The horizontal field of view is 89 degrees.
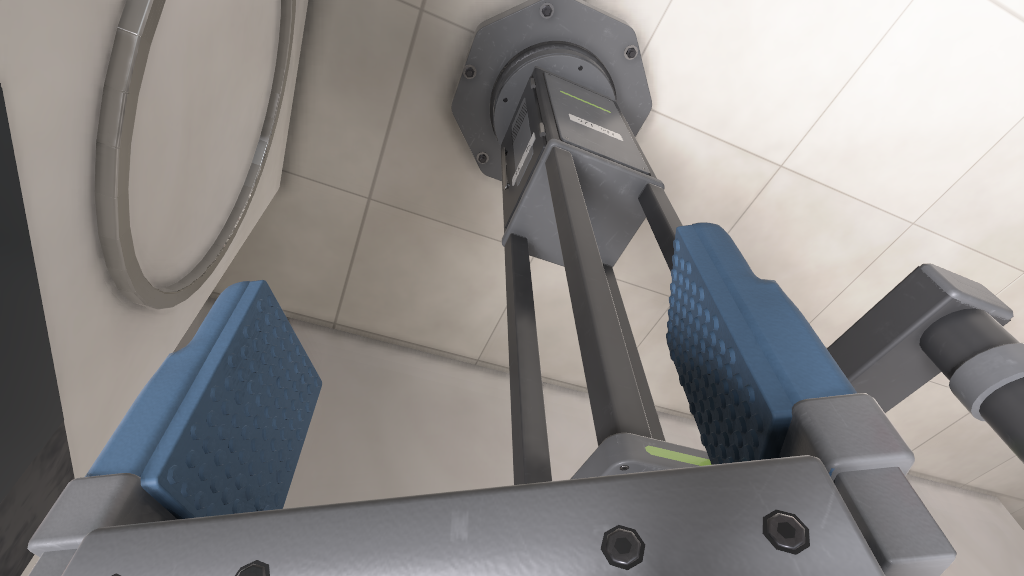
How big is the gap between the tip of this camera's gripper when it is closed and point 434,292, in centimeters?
126.2

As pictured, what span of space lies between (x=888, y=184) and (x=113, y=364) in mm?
1507

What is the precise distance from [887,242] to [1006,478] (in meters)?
1.552

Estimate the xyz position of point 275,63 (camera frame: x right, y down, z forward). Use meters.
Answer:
(-0.384, -0.365, 0.845)

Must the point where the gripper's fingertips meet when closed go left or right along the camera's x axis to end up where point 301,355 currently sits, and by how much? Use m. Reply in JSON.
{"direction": "left", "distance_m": 0.046}

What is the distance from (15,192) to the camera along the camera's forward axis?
322mm

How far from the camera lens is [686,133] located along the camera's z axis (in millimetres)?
1122

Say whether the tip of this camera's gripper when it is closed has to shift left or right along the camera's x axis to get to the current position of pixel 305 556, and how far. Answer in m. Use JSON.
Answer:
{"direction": "left", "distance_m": 0.016}

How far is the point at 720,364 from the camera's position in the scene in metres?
0.096

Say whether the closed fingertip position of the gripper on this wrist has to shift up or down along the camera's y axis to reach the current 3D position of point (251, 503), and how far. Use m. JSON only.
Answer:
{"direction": "down", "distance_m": 0.038}

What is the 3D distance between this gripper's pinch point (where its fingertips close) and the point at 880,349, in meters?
0.245

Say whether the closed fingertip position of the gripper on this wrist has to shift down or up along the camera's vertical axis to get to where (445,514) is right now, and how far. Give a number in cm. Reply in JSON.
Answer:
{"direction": "down", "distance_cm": 2.2}

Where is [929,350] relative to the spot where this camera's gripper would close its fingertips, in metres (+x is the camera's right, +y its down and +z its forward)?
(0.215, 0.025, 0.126)

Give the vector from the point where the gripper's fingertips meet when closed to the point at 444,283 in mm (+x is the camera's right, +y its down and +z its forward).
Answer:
(-168, -18, 1229)

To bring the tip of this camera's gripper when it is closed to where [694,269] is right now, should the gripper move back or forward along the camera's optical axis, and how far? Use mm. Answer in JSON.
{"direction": "back", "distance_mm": 25}

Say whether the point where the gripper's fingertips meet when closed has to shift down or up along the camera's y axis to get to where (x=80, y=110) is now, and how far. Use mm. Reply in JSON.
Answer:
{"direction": "up", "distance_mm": 138}

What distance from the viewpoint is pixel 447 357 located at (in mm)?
1535

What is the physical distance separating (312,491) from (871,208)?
1.442 metres

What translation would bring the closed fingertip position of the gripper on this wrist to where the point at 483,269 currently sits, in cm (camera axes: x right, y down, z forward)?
(-6.5, -5.4, 120.4)

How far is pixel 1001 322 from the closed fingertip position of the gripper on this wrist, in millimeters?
280
